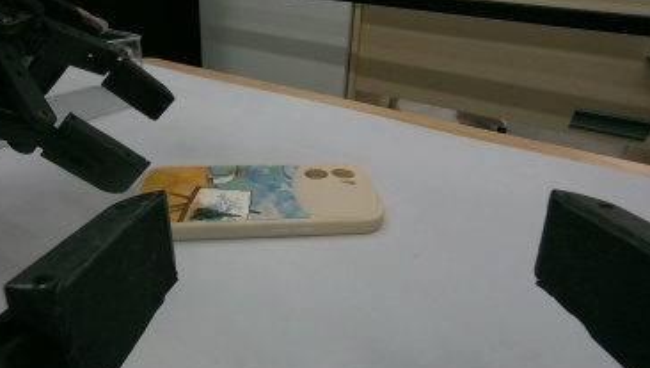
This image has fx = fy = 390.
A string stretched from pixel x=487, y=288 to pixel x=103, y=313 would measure 20.2 centimetres.
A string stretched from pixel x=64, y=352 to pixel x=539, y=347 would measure 19.7 centimetres.
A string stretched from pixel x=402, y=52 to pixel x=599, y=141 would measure 73.5 centimetres.
